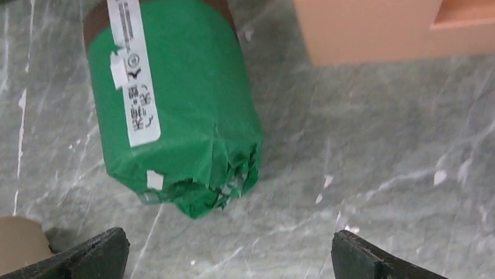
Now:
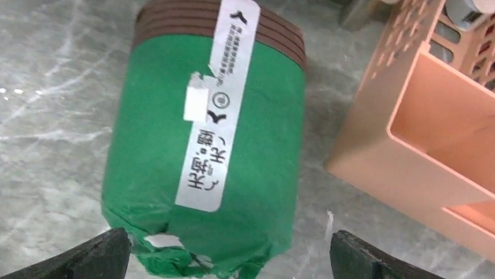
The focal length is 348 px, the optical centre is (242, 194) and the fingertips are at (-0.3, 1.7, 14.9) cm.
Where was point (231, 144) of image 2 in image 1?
[151, 86]
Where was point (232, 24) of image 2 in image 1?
[119, 3]
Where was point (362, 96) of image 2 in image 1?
out of view
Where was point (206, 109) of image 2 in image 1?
[126, 73]
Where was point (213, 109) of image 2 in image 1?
[130, 70]
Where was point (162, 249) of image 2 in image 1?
[178, 193]
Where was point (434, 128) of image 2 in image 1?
out of view
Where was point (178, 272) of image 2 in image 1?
[208, 207]
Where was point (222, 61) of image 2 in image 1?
[124, 33]
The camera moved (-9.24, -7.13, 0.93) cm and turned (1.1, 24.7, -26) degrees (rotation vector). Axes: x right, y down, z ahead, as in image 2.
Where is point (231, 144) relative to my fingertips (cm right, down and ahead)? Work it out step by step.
Match in image 1: (151, 86)
Lens distortion: small
With the camera's turn undone = (151, 86) rotated by (-1.1, -24.7, 26) degrees = (40, 0)
Disparity in x = 40 - 231 = -191 px
Pixels from centre = 40 - 242 = -202 px
Depth = (focal length * move right - pixels from centre * move ahead) / disparity = (348 * (-9.24) - (-202) * 0.93) / (-191) = (-3215.52 - (-187.86)) / (-191) = -3027.66 / (-191) = 15.9 cm
Right of the camera = (x - centre x) * depth / focal length = (231 - 242) * 15.9 / 348 = -0.5 cm
Down from the camera = (y - centre y) * depth / focal length = (144 - 194) * 15.9 / 348 = -2.3 cm
From the fingertips = (right, down, depth) - fingertips = (-0.5, -2.3, 15.9) - (-0.3, 1.7, 14.9) = (-0.2, -4.0, 1.0) cm
Between the fingers? no
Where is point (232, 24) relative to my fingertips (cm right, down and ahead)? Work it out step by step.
Match in image 1: (119, 3)
Lens distortion: small
With the camera's turn undone = (119, 3) rotated by (-1.1, -24.7, 26) degrees = (48, -109)
Disparity in x = 48 - 232 = -184 px
Pixels from centre = 48 - 242 = -194 px
Depth = (focal length * move right - pixels from centre * move ahead) / disparity = (348 * (-9.24) - (-194) * 0.93) / (-184) = (-3215.52 - (-180.42)) / (-184) = -3035.1 / (-184) = 16.5 cm
Right of the camera = (x - centre x) * depth / focal length = (232 - 242) * 16.5 / 348 = -0.5 cm
Down from the camera = (y - centre y) * depth / focal length = (24 - 194) * 16.5 / 348 = -8.1 cm
From the fingertips = (right, down, depth) - fingertips = (-0.5, -8.1, 16.5) - (-0.3, 1.7, 14.9) = (-0.2, -9.8, 1.6) cm
Between the fingers? no
